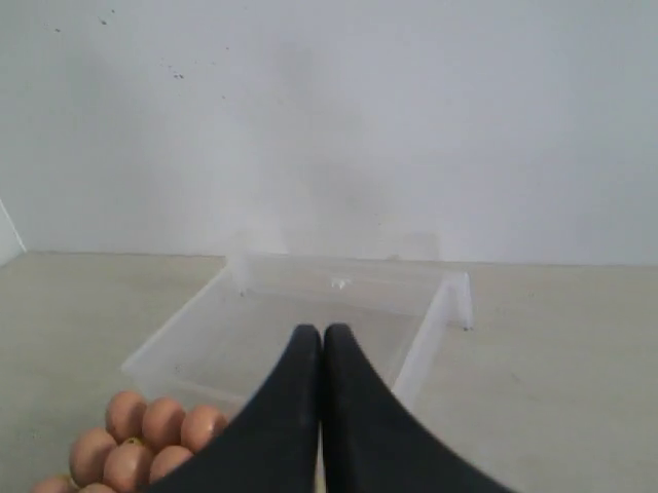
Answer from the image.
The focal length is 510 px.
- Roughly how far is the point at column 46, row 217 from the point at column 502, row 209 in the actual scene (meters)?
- Close to 0.836 m.
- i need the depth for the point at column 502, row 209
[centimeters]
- 64.8 cm or so.
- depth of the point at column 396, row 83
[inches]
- Depth: 23.9 in.
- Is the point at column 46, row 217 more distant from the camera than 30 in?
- Yep.
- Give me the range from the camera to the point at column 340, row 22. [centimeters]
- Its depth is about 59.1 cm.
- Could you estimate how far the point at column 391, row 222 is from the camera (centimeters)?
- The point at column 391, row 222 sits about 71.8 cm away.
